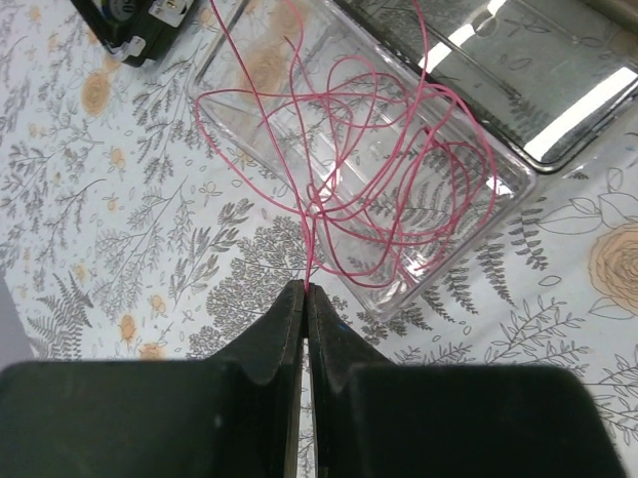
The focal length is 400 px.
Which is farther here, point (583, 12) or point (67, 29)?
point (67, 29)

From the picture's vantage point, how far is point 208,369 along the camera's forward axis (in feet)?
0.109

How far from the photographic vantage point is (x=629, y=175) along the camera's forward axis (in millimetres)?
177

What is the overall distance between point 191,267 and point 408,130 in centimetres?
18.4

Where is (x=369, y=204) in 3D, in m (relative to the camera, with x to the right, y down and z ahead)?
(0.029, -0.020, 0.234)

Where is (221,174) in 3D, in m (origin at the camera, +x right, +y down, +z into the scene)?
(-0.070, -0.046, 0.286)

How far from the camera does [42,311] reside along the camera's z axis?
1.318 feet

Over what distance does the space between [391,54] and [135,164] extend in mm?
222

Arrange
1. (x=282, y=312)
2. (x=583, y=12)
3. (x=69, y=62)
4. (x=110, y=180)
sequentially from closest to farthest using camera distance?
(x=282, y=312) < (x=583, y=12) < (x=110, y=180) < (x=69, y=62)

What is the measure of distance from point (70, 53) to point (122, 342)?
0.273 meters

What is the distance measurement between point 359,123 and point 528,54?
9.0 cm

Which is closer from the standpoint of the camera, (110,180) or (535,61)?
(535,61)

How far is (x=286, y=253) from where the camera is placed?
0.857 ft

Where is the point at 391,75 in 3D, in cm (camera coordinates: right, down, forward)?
(4.0, -9.1, 22.6)

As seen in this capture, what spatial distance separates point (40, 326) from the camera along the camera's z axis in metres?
0.405

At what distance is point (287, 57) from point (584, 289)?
0.212m

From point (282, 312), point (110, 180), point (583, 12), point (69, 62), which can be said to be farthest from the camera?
point (69, 62)

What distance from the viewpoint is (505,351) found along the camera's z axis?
0.661 ft

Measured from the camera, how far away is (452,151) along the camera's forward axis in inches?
8.33

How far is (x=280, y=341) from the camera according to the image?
0.292ft

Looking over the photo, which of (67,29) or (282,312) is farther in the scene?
(67,29)

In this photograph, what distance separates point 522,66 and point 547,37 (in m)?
0.015

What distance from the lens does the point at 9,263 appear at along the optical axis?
0.432 metres
